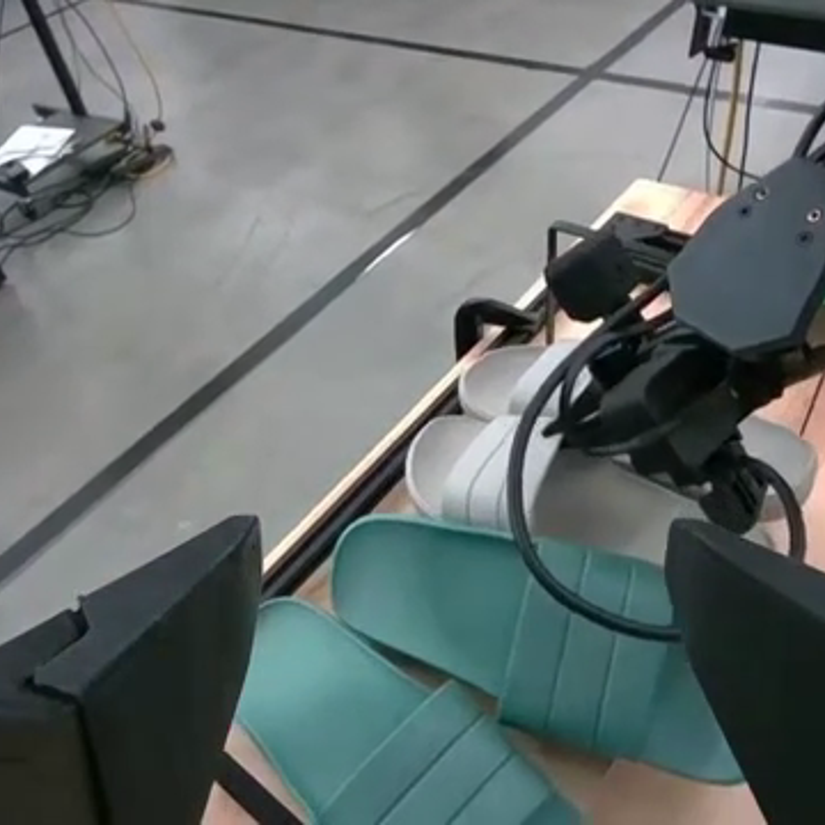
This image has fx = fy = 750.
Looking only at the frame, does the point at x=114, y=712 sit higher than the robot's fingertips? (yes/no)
no
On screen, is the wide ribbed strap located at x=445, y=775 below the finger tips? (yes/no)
yes
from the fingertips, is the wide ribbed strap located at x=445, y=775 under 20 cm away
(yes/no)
no
